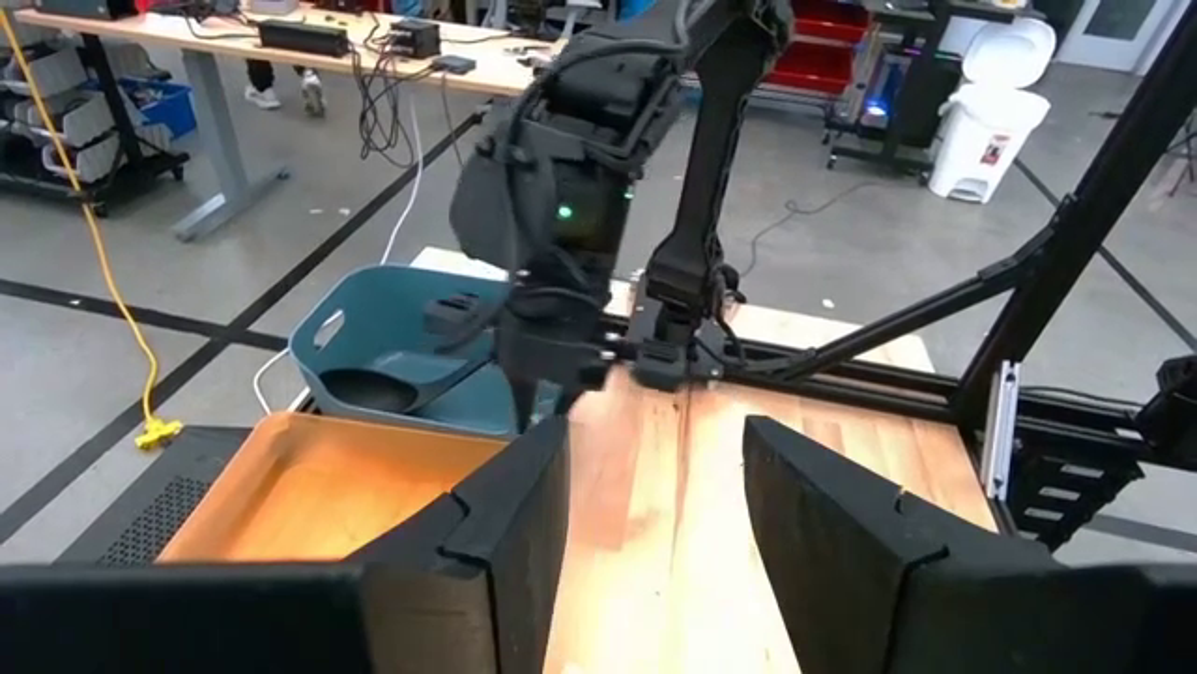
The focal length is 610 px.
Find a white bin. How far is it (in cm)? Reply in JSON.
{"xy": [995, 115], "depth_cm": 327.2}
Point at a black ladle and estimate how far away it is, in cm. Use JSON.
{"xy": [360, 386], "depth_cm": 62.8}
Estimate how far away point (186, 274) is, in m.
2.28
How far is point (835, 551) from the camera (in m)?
0.07
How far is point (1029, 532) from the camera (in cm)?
79.9
